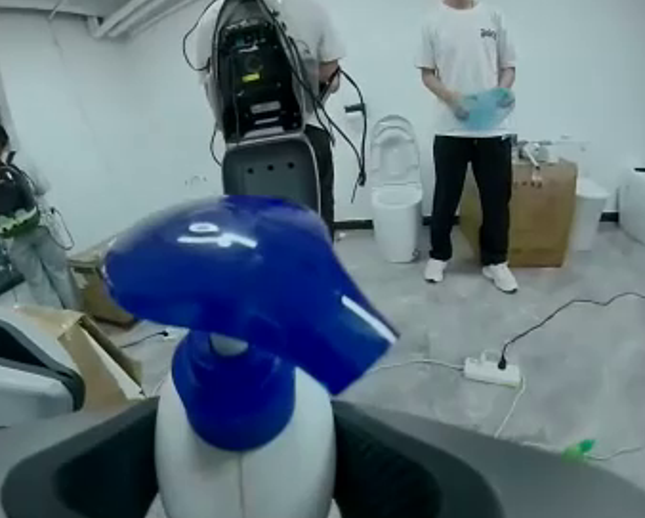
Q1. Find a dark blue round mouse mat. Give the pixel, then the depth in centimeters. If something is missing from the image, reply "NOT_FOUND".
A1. NOT_FOUND

Q2. Is there a white shirt in view? (Y/N)
A2. Y.

Q3. i need the depth for the surface at (497, 350)
Roughly is fine.
A3. It's 123 centimetres away.

